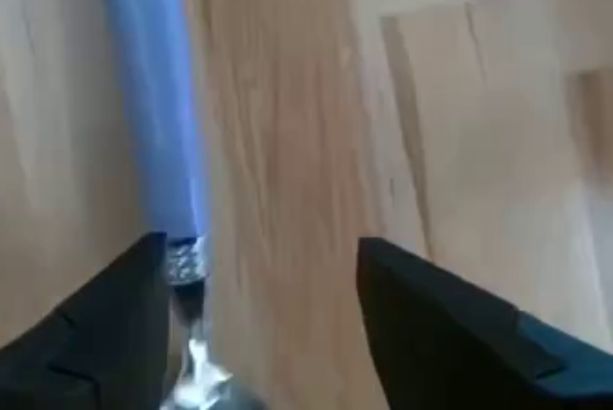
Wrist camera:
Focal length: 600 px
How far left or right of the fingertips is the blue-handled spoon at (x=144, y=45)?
Best guess: 27 millimeters left.
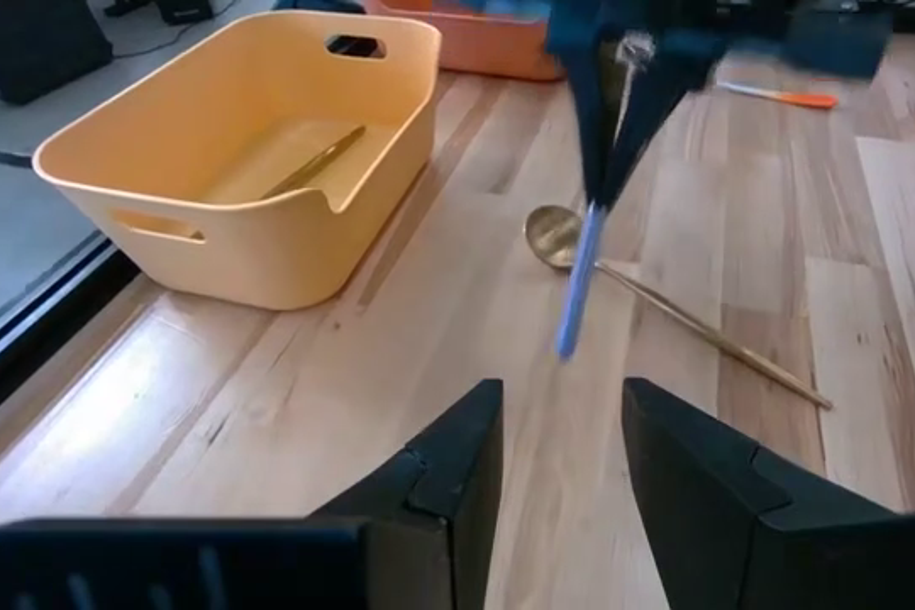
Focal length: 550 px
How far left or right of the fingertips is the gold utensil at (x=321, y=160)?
Best guess: 144 millimeters left.
